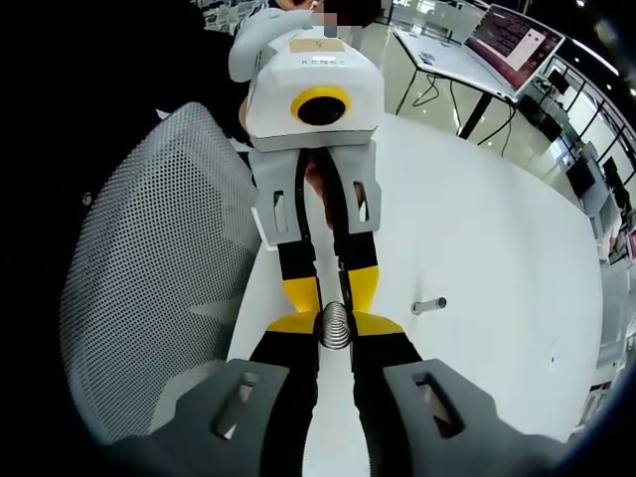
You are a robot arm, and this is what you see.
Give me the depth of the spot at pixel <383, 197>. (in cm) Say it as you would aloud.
thirty-one centimetres
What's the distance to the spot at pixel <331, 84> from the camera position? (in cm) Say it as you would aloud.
seven centimetres
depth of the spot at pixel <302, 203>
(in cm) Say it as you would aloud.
thirteen centimetres
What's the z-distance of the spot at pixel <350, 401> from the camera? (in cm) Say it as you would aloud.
eighteen centimetres
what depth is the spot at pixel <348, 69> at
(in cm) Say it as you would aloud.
seven centimetres
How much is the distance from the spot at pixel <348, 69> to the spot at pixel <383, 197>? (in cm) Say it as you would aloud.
twenty-six centimetres
